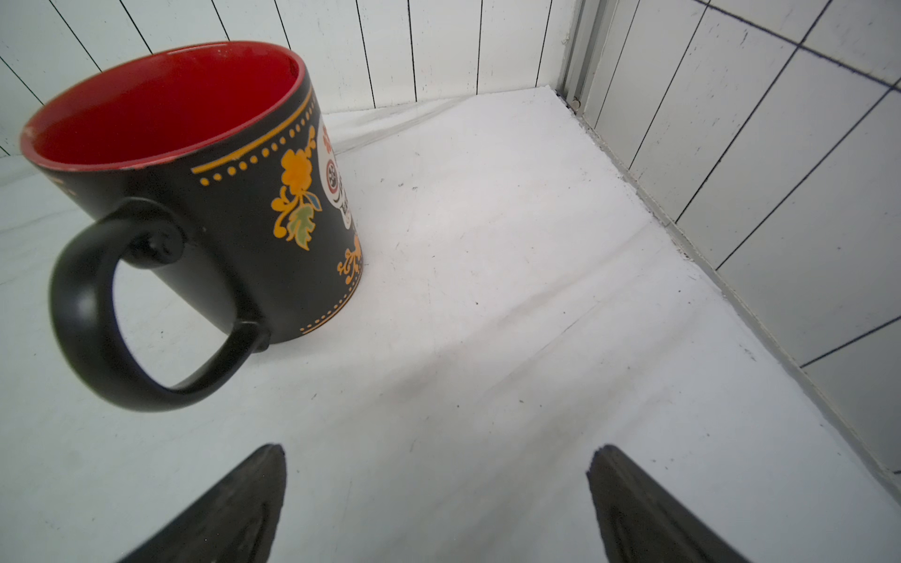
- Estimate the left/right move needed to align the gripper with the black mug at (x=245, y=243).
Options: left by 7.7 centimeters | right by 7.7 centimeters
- left by 7.7 centimeters
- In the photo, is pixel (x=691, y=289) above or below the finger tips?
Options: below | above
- above
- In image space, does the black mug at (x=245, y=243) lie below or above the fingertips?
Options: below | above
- above
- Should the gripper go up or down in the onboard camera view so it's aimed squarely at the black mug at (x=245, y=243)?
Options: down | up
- up
